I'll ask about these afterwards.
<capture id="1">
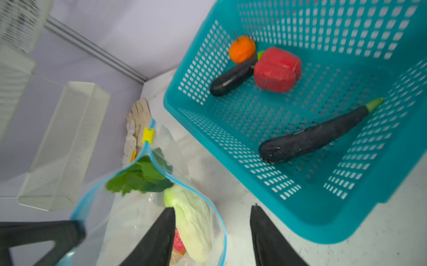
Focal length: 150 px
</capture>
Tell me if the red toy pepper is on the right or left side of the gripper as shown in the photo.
right
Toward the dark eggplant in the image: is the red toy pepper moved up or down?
down
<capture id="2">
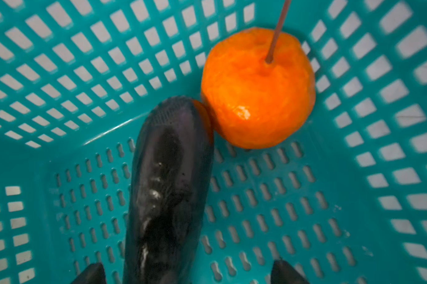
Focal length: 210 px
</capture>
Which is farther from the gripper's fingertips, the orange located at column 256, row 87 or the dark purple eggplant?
the orange
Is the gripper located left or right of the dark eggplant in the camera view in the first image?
left
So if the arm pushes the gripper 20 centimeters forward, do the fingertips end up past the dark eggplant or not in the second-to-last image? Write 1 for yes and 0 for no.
1
